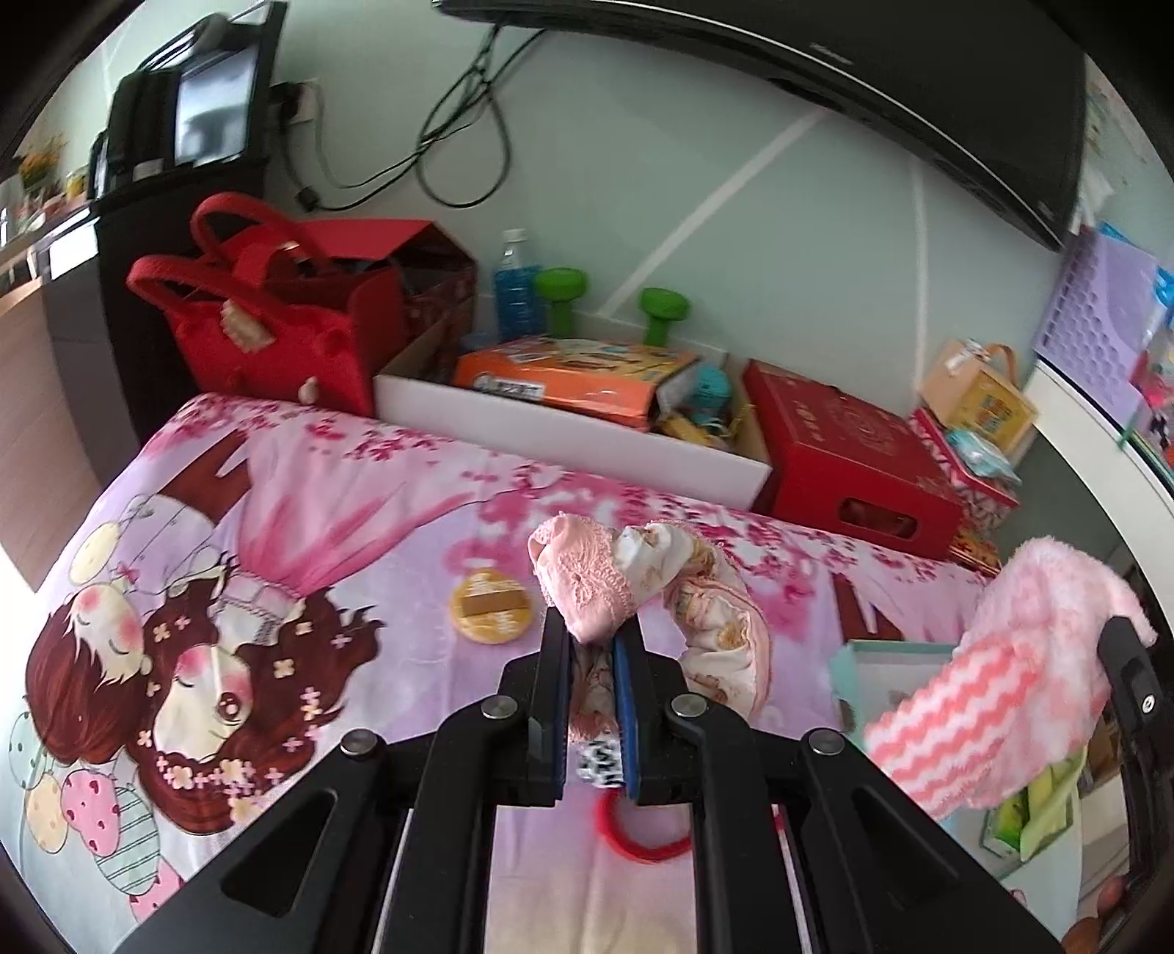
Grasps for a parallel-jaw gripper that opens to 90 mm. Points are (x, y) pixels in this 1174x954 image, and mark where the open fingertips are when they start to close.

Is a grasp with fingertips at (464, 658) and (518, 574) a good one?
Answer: Yes

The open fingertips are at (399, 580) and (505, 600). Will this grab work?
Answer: No

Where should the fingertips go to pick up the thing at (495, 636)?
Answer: [[435, 607], [547, 618]]

